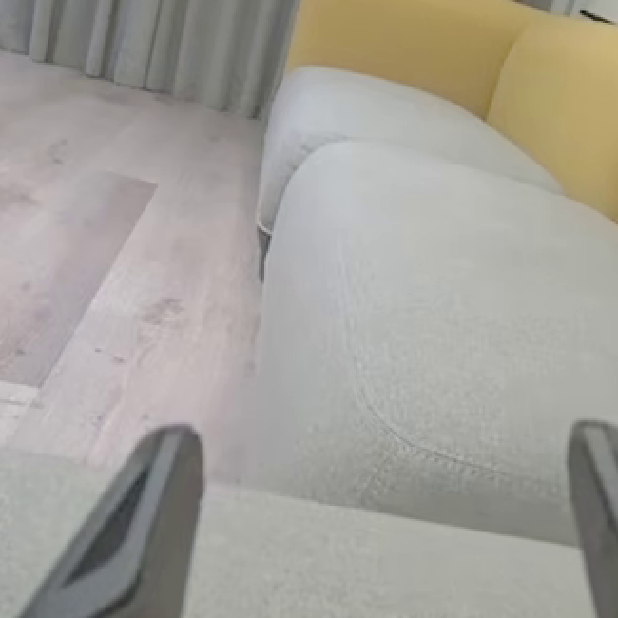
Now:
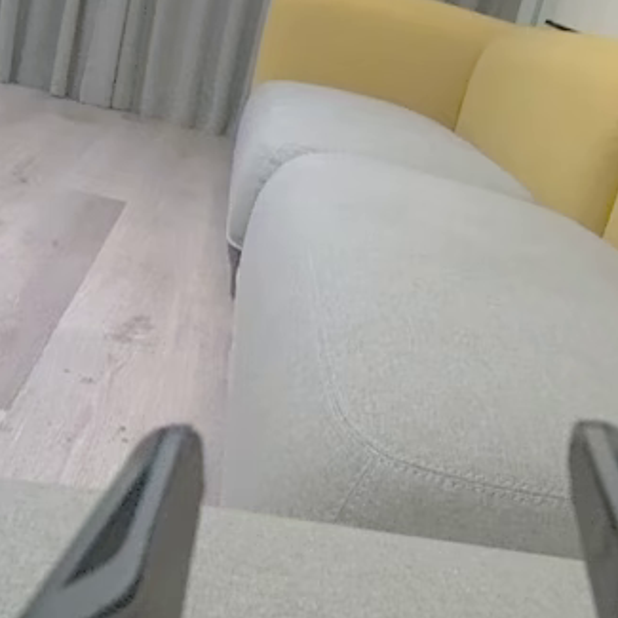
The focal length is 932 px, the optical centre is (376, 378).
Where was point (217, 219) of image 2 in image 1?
[247, 203]
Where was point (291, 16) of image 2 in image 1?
[325, 1]
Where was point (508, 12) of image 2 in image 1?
[543, 1]
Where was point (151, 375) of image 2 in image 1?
[180, 356]
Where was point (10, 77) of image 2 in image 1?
[46, 56]
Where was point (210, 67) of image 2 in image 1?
[243, 51]
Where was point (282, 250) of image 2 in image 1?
[311, 237]
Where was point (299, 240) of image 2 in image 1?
[328, 228]
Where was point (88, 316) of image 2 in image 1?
[119, 297]
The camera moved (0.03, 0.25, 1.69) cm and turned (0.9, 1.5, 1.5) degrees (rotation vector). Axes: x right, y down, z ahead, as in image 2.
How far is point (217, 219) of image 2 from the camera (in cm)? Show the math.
Same point in image 1: (247, 203)
Lens distortion: small
Corrected for the turn = (247, 203) rotated by (-0.9, -1.5, -1.5) degrees = (218, 221)
Disparity in y = 221 − 219 = 2 px, too small to triangulate
Estimated depth ≈ 235.0 cm
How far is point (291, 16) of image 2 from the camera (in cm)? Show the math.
Same point in image 1: (325, 1)
Lens distortion: small
Corrected for the turn = (325, 1) rotated by (-0.9, -1.5, -1.5) degrees = (291, 19)
Disparity in y = 19 − 16 = 3 px, too small to triangulate
Estimated depth ≈ 270.0 cm
